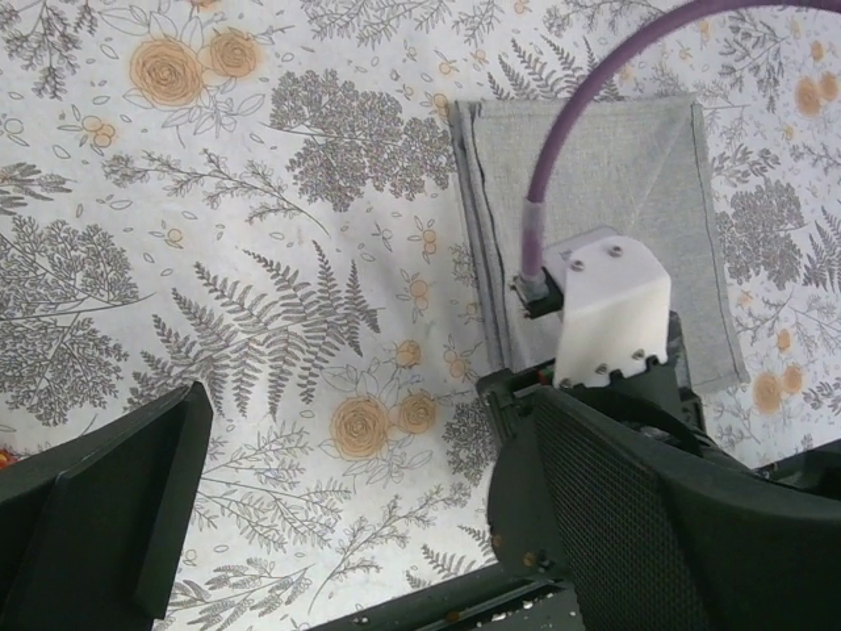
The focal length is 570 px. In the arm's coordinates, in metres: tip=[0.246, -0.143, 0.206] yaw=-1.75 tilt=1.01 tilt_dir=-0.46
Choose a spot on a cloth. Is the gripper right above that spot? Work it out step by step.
Cloth: pixel (630, 178)
Going straight down, the gripper lands at: (234, 375)
Error right in the picture ≈ 0.313 m
Error up in the picture ≈ 0.159 m
Picture right, in the arm's axes = (cos(yaw), sin(yaw)) = (cos(-1.75), sin(-1.75)) = (-0.178, -0.984)
Picture up, in the arm's axes = (-sin(yaw), cos(yaw)) = (0.984, -0.178)
Move = error right × picture right + error up × picture up = 0.313 × (-0.178, -0.984) + 0.159 × (0.984, -0.178) = (0.101, -0.336) m
New position = tip + move = (0.246, -0.143) + (0.101, -0.336) = (0.347, -0.479) m
Length of the move = √(0.101² + (-0.336)²) = 0.351 m
Lined up (within 0.02 m)? 0.351 ≥ 0.02, so no
